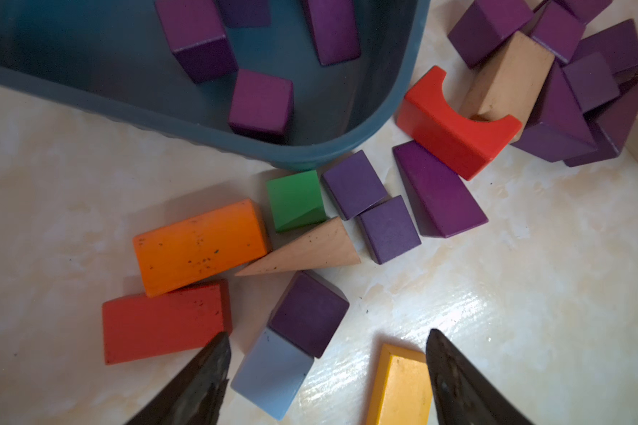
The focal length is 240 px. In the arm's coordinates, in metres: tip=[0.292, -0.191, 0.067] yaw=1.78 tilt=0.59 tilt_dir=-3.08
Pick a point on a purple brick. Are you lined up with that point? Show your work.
Purple brick: at (308, 313)
Going straight down, the gripper lands at: (321, 319)
Offset right in the image ~ -0.007 m
Offset up in the image ~ 0.002 m
Image right, in the arm's axes = (cos(yaw), sin(yaw)) = (cos(1.78), sin(1.78)) = (-0.208, 0.978)
Image up, in the arm's axes = (-sin(yaw), cos(yaw)) = (-0.978, -0.208)
Move = offset right * image right + offset up * image up = -0.007 * (-0.208, 0.978) + 0.002 * (-0.978, -0.208) = (0.000, -0.007) m
Target = tip + move = (0.292, -0.191) + (0.000, -0.007) = (0.292, -0.198) m
Length of the move = sqrt(0.000**2 + (-0.007)**2) = 0.007 m
Lined up (within 0.02 m)? 0.007 < 0.02, so yes
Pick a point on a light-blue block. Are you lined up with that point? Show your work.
Light-blue block: at (271, 371)
Going straight down, the gripper lands at: (321, 319)
Offset right in the image ~ -0.024 m
Offset up in the image ~ -0.021 m
Image right, in the arm's axes = (cos(yaw), sin(yaw)) = (cos(1.78), sin(1.78)) = (-0.208, 0.978)
Image up, in the arm's axes = (-sin(yaw), cos(yaw)) = (-0.978, -0.208)
Move = offset right * image right + offset up * image up = -0.024 * (-0.208, 0.978) + (-0.021) * (-0.978, -0.208) = (0.026, -0.019) m
Target = tip + move = (0.292, -0.191) + (0.026, -0.019) = (0.318, -0.210) m
Length of the move = sqrt(0.026**2 + (-0.019)**2) = 0.032 m
Lined up (within 0.02 m)? 0.032 >= 0.02, so no
